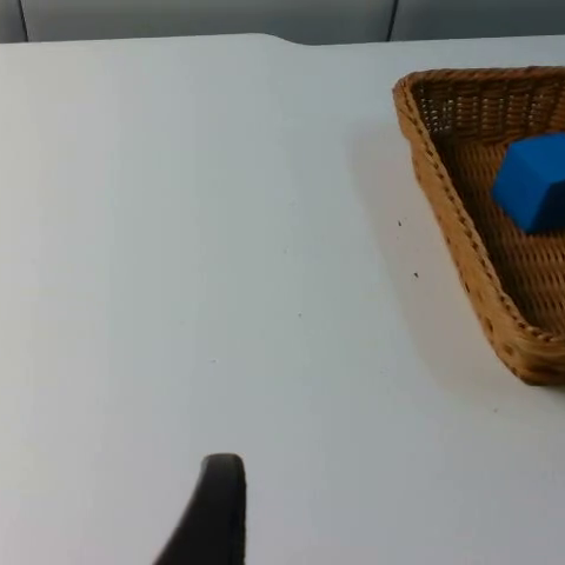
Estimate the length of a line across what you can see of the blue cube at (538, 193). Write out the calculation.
Real size ≈ 7.0 cm
Edges: (538, 137), (538, 231)
Size in pixels = 231 - 137 = 94 px
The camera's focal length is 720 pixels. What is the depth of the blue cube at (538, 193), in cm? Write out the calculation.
Distance from the camera = focal length × real size / size in pixels = 720 × 7.0 / 94 = 53.6 cm
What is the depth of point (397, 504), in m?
0.415
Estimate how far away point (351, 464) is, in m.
0.432
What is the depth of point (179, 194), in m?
0.593
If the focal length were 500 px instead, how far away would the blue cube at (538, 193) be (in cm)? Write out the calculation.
Distance from the camera = focal length × real size / size in pixels = 500 × 7.0 / 94 = 37.2 cm
